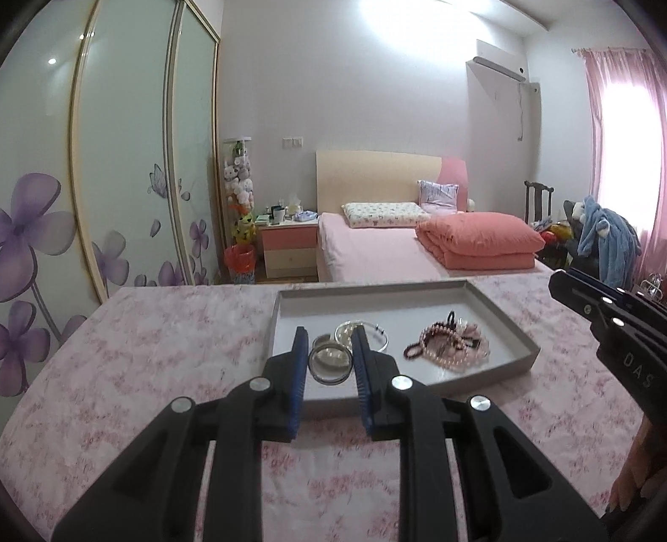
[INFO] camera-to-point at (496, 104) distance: 2.0 meters
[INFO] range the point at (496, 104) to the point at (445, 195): 1.4 meters
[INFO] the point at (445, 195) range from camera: 2.2 meters
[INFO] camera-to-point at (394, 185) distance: 2.2 meters
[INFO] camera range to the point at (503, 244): 1.2 meters
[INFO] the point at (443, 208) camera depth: 2.1 meters
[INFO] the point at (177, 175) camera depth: 1.3 meters
